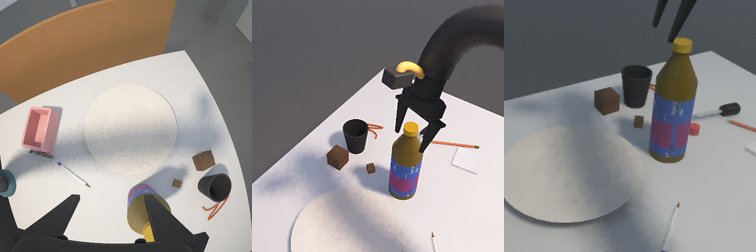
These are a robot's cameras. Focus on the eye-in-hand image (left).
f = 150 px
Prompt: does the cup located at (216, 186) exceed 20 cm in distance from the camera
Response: Yes.

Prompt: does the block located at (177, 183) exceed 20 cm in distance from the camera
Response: Yes.

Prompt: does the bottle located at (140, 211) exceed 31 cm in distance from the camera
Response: No.

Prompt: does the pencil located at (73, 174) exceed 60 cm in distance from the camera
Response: No.

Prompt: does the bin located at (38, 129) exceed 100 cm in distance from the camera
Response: No.

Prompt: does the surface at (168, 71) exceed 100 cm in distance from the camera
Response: No.

